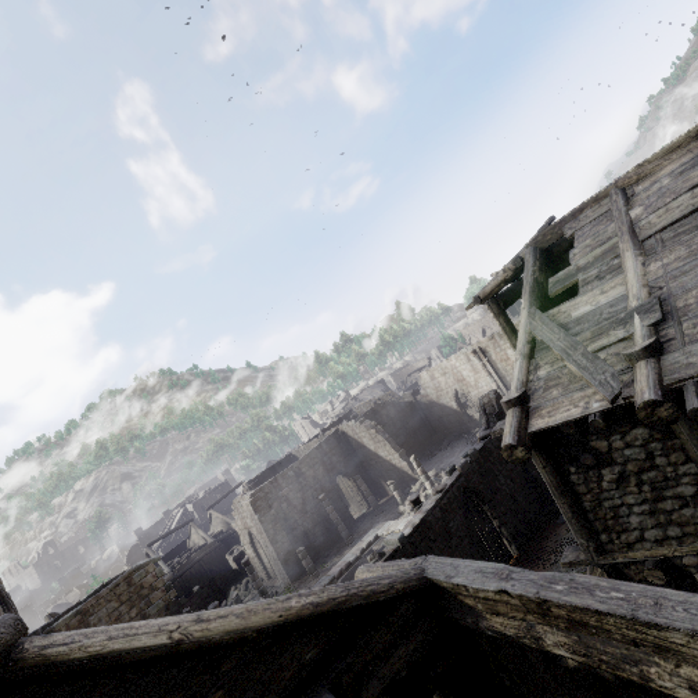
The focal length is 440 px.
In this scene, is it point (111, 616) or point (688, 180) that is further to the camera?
point (111, 616)

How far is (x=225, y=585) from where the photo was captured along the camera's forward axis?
1530 inches

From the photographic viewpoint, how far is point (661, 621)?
3.69m

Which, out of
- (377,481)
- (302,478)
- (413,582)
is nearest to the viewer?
(413,582)

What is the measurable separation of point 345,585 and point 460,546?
1241 cm

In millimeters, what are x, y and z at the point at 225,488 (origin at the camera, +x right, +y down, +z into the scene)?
(-18680, 20862, 67305)

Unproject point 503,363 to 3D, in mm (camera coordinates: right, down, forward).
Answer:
(12760, 1184, 36981)

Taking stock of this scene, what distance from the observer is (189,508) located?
62816 mm

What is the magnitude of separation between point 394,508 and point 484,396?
16.2 metres

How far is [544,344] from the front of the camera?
9.43 m

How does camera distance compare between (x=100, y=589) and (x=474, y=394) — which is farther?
(x=474, y=394)

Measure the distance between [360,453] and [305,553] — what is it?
10175 millimetres

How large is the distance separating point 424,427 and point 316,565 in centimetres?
1754

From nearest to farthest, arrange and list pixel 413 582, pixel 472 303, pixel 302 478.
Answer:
pixel 413 582 < pixel 472 303 < pixel 302 478

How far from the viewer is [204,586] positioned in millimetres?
37911

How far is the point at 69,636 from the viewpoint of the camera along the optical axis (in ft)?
15.7

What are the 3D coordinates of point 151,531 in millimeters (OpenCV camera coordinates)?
(-33415, 30717, 75864)

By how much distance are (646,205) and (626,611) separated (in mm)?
8322

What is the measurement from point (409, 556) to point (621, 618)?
41.2 feet

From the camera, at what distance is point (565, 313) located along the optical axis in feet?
31.0

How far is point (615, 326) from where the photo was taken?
7948 millimetres

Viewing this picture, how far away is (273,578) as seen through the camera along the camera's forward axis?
3576 centimetres
